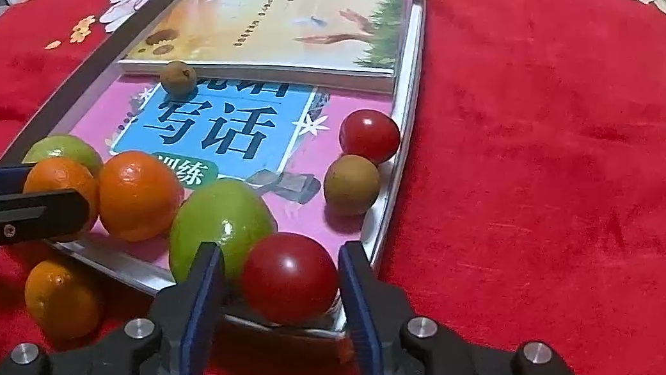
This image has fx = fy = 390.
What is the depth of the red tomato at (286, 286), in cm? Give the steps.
Real size ≈ 2.7 cm
Opposite edges: (269, 321), (311, 238)
Size in the image = √((311 − 269)² + (321 − 238)²) = 93 px
Distance from the camera = focal length × real size / size in the image = 390 × 2.7 / 93 = 11.3 cm
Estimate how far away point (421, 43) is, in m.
0.231
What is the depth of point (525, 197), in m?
0.160
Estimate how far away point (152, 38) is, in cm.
30.2
